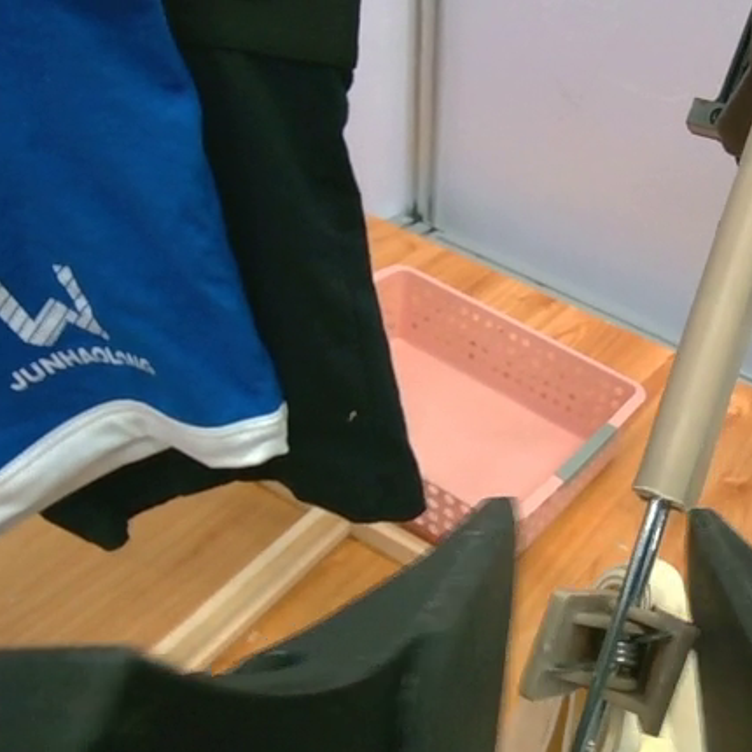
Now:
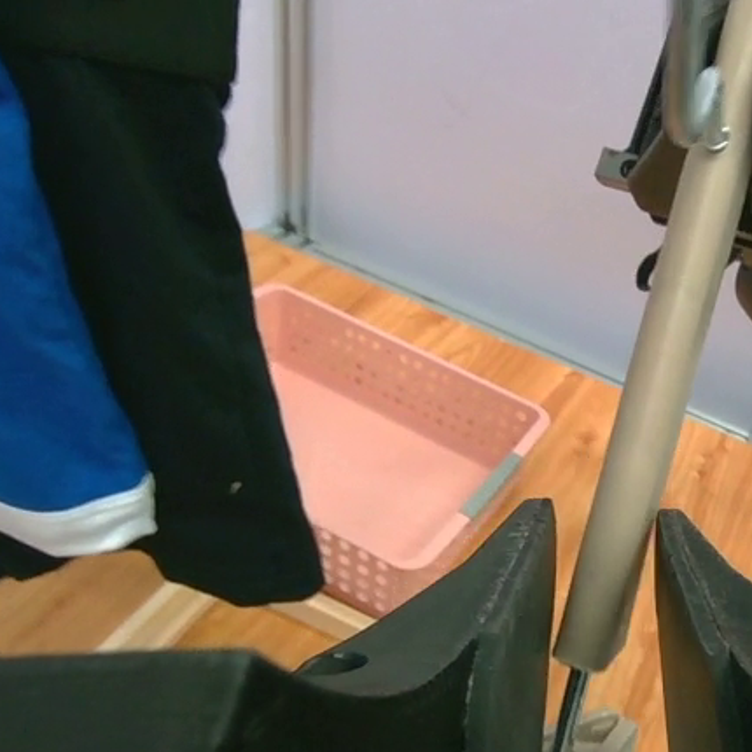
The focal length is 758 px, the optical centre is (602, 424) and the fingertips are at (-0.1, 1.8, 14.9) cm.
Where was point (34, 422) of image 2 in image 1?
[198, 352]
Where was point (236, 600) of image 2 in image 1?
[349, 516]
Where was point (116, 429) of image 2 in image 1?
[259, 362]
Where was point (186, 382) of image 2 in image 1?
[314, 323]
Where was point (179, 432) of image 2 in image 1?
[308, 367]
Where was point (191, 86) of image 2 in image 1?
[321, 70]
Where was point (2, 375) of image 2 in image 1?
[176, 312]
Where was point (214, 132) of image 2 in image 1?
[338, 109]
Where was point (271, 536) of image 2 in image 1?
[381, 461]
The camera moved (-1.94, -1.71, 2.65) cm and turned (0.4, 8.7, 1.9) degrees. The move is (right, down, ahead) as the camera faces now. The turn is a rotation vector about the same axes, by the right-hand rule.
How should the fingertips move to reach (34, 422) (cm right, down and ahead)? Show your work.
Match in image 1: (198, 352)
Lens distortion: small
Without the rotation = (198, 352) rotated by (-0.4, -8.7, -1.9) degrees = (34, 367)
Parallax in y = 367 − 422 = -55 px
Pixels from centre = 367 − 424 = -57 px
Depth = (focal length × move down − pixels from centre × move ahead) / parallax = (758 × (-1.71) − (-57) × 2.65) / (-55) = (-1296.18 − (-151.05)) / (-55) = -1145.13 / (-55) = 20.8 cm
Right of the camera ≈ -15.8 cm
Down from the camera ≈ 0.0 cm
From the fingertips = (right, down, depth) − fingertips = (-15.8, 0.0, 20.8) − (-0.1, 1.8, 14.9) = (-15.7, -1.8, 5.9) cm
Between the fingers? no
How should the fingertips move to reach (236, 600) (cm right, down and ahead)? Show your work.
Match in image 1: (349, 516)
Lens distortion: small
Without the rotation = (349, 516) rotated by (-0.4, -8.7, -1.9) degrees = (216, 539)
Parallax in y = 539 − 600 = -61 px
Pixels from centre = 539 − 424 = 115 px
Depth = (focal length × move down − pixels from centre × move ahead) / parallax = (758 × (-1.71) − 115 × 2.65) / (-61) = (-1296.18 − 304.75) / (-61) = -1600.93 / (-61) = 26.2 cm
Right of the camera ≈ -12.8 cm
Down from the camera ≈ 6.2 cm
From the fingertips = (right, down, depth) − fingertips = (-12.8, 6.2, 26.2) − (-0.1, 1.8, 14.9) = (-12.7, 4.4, 11.3) cm
Between the fingers? no
